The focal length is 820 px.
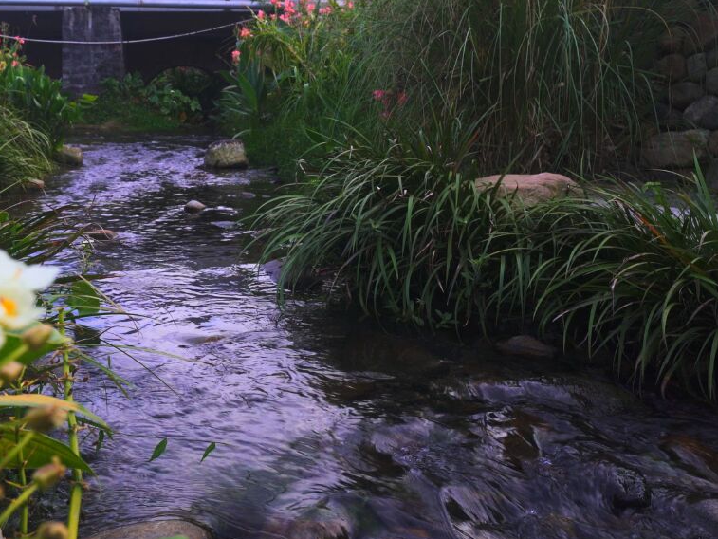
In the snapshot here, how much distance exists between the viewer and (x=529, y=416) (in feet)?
9.80

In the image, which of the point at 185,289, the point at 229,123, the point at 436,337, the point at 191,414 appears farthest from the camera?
the point at 229,123

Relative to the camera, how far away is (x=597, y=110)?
4841mm

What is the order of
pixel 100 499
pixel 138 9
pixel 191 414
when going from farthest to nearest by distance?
pixel 138 9 > pixel 191 414 > pixel 100 499

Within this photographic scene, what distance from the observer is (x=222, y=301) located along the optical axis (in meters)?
4.20

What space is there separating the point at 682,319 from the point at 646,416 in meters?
0.44

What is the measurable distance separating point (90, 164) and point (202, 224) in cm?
399

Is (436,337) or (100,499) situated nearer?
(100,499)

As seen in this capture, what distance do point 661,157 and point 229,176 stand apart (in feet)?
15.2

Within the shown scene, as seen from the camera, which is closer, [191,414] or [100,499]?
[100,499]

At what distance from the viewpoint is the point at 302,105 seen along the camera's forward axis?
787 cm

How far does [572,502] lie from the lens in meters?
2.48

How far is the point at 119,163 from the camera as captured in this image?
32.0 ft

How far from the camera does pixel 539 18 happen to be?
14.8ft

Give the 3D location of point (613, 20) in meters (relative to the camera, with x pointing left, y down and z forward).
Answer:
(-1.45, -1.44, 4.93)

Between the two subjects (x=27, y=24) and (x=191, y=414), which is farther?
(x=27, y=24)

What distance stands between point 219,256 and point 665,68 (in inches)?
123

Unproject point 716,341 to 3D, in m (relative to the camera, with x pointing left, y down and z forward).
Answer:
(-1.20, 0.24, 2.96)

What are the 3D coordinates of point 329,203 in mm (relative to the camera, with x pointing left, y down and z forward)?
(148, -324, 4052)

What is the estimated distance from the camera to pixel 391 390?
10.4ft

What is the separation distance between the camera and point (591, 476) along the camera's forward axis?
2588mm

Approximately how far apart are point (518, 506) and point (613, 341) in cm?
126

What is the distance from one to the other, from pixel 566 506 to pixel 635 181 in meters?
2.70
